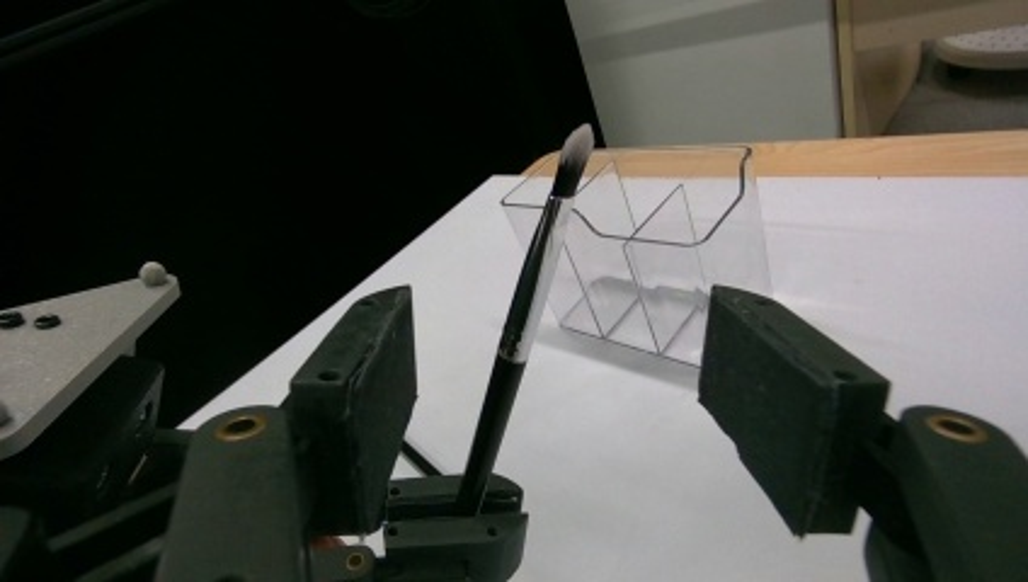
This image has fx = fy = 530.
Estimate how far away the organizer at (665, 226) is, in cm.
29.0
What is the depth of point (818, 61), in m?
1.250
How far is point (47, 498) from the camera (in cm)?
10.6
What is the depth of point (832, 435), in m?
0.070
